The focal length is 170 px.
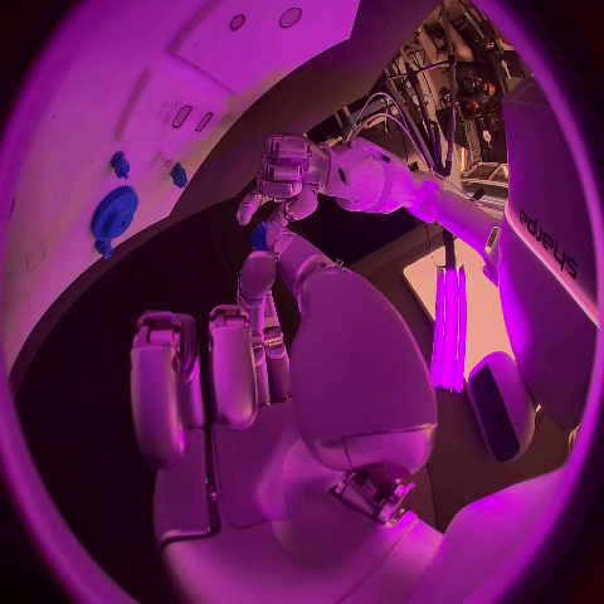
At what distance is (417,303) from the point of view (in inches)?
70.90

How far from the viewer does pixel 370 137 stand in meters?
0.992

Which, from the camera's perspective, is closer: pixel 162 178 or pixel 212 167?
pixel 162 178

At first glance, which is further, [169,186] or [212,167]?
[212,167]

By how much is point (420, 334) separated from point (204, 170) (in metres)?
2.083

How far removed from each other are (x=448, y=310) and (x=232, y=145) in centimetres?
73.8

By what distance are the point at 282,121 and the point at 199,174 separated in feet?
0.649

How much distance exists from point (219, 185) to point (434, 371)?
31.50 inches

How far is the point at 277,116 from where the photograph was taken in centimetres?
25.0

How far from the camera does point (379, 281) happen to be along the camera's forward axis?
245.0 centimetres

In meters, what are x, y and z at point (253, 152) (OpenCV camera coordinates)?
(-0.109, -0.297, 0.350)

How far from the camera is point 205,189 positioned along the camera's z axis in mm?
323

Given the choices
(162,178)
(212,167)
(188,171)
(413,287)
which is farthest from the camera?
(413,287)

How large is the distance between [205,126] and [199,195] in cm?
22.7

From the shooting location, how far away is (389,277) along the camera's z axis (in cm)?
236.0

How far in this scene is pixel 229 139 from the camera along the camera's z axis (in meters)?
0.214

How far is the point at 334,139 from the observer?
1133mm

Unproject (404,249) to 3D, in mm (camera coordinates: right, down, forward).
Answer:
(1798, -709, 2469)

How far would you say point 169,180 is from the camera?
0.175 meters

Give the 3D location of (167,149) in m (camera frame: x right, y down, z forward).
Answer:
(-0.142, -0.135, 0.124)

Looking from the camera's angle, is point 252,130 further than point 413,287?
No

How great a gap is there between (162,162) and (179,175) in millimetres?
32

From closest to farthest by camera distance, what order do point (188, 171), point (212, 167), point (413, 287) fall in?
1. point (188, 171)
2. point (212, 167)
3. point (413, 287)
